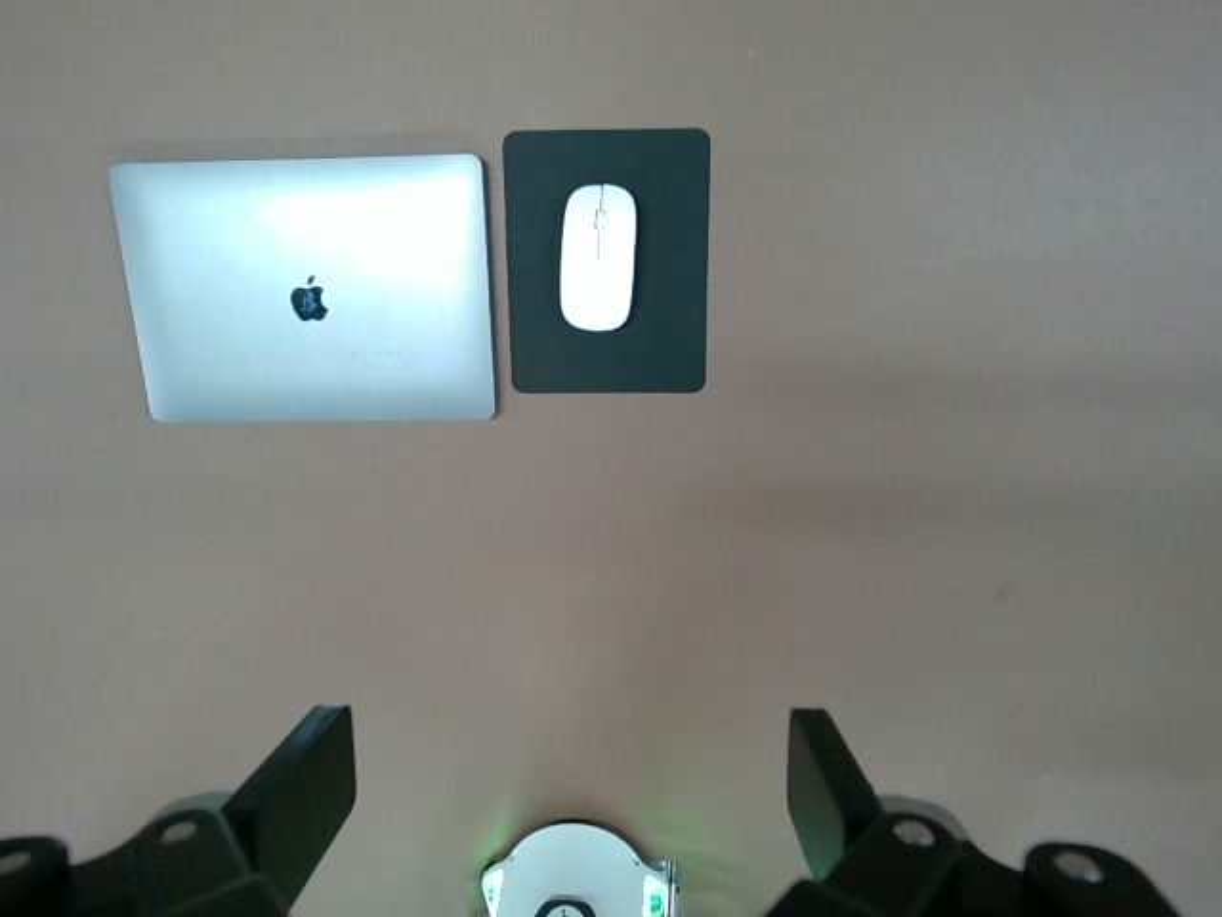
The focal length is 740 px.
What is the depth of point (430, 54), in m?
0.567
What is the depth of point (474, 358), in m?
0.618
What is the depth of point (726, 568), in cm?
66.7
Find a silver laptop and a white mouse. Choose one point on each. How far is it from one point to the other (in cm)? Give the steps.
Silver laptop: at (302, 287), depth ≈ 61.0 cm
White mouse: at (600, 214), depth ≈ 57.3 cm
Gap across the image ≈ 25.2 cm
Depth gap = 61.0 − 57.3 = 3.7 cm
Distance = √(gap across the image² + depth gap²) = √(25.2² + 3.7²) = 25.5 cm
